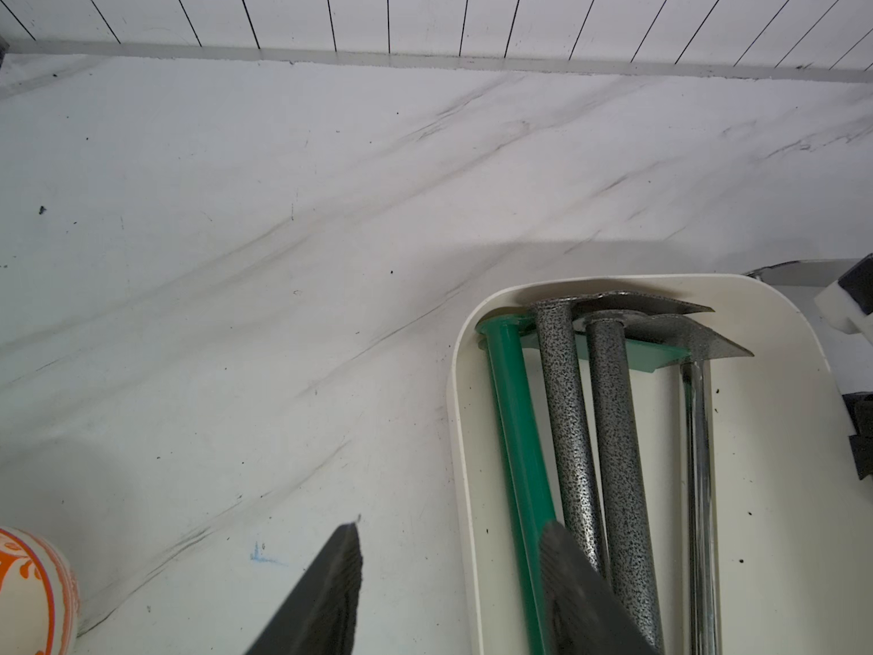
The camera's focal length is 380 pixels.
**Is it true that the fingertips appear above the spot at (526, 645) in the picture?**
Yes.

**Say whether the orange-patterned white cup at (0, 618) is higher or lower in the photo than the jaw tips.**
Lower.

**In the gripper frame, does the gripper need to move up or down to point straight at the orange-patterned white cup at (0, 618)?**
Down.

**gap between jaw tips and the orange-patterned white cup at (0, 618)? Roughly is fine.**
24 cm.

